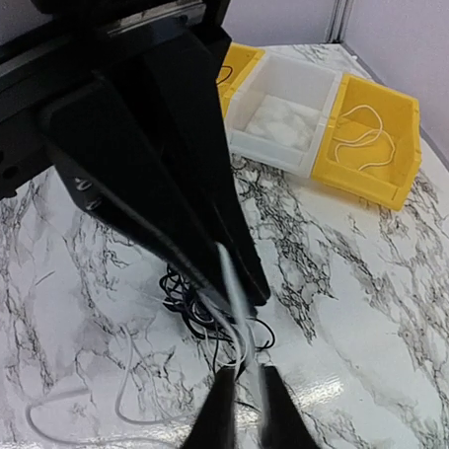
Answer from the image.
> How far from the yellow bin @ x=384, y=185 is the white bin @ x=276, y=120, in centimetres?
That's roughly 19.3 cm.
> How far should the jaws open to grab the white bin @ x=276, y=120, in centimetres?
11.8 cm
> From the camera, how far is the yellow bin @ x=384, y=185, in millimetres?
It's about 385 mm away.
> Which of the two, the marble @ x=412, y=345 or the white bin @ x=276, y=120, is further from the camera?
The white bin is farther.
